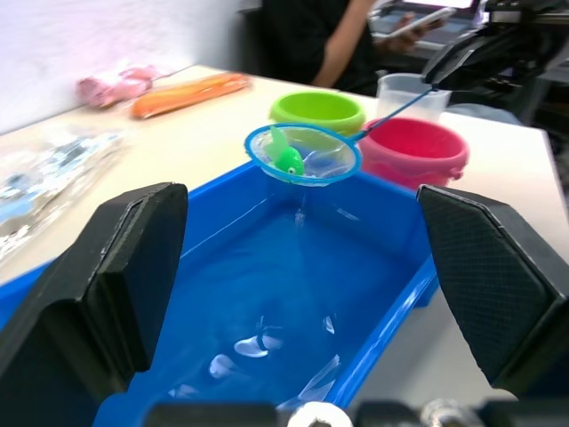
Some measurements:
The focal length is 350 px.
Depth of the point at (452, 146) from the viewer (millimetres)? approximately 346 mm
Please tell me whether the point at (420, 201) or the point at (348, 146) is farther from the camera. the point at (348, 146)
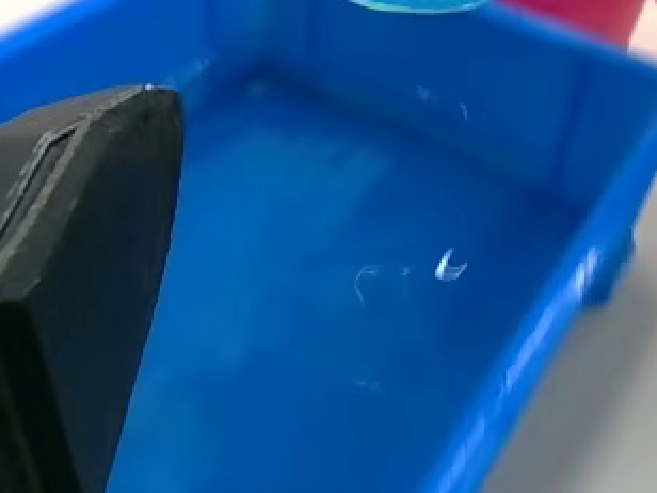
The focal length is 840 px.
Depth of the point at (391, 114) from the viewer (millimetres)? approximately 328 mm
Please tell me whether the point at (67, 154) or the point at (611, 210) is farther from the camera. the point at (611, 210)
